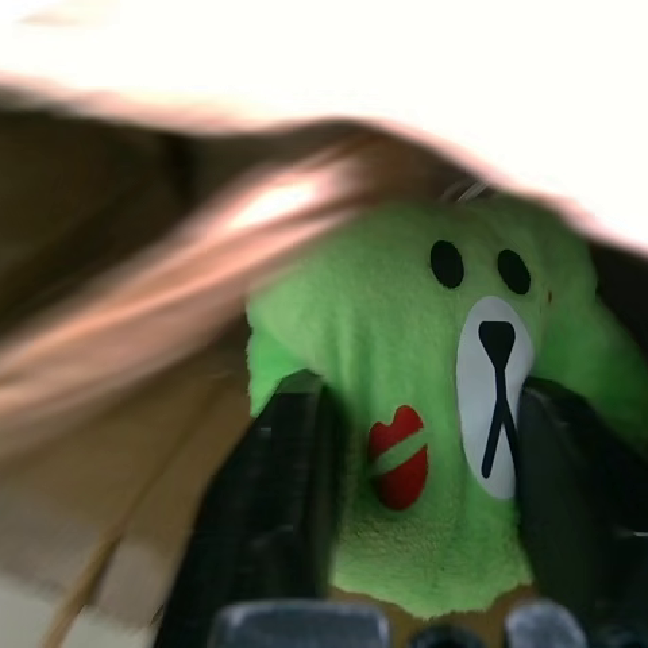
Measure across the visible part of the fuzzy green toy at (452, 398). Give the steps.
Physical size ≈ 6.0 cm
Opposite edges: (363, 218), (515, 525)
Apparent size = √((515 − 363)² + (525 − 218)²) = 343 px
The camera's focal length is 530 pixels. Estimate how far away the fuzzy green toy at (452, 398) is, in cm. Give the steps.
Distance from the camera = focal length × physical size ÷ apparent size = 530 × 6.0 ÷ 343 = 9.3 cm
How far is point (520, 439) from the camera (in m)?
0.093
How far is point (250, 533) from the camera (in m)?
0.061
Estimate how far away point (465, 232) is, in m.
0.098
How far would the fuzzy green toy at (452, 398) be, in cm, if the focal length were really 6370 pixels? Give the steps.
Distance from the camera = focal length × physical size ÷ apparent size = 6370 × 6.0 ÷ 343 = 111.4 cm
